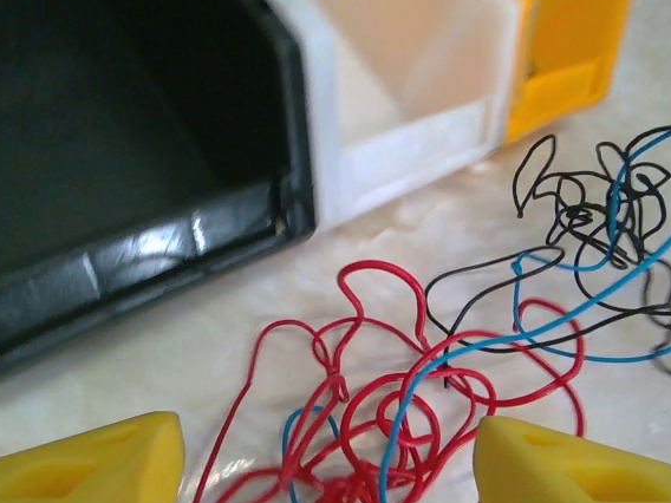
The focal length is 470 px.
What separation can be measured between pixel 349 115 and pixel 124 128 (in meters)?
0.11

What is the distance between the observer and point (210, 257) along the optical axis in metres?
0.15

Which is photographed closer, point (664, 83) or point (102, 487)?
point (102, 487)

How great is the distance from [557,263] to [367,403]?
0.14 metres

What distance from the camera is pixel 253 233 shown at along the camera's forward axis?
15.6cm

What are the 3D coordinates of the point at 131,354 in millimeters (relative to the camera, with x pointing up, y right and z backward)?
(-35, -70, -155)

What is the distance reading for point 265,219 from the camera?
0.16 metres

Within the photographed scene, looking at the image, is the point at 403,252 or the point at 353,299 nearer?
the point at 353,299

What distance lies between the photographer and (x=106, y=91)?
197 millimetres

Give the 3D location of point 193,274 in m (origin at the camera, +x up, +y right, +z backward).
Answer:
(-0.007, -0.044, -0.144)

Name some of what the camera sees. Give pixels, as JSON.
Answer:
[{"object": "red cables", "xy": [369, 425]}]

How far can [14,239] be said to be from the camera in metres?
0.16

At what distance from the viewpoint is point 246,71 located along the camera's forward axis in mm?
150

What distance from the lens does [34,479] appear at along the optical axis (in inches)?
2.70

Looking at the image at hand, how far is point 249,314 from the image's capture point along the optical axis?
17.8 cm

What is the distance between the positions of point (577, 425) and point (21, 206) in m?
0.25

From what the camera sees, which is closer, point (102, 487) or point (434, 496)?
point (102, 487)

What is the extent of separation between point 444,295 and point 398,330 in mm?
34
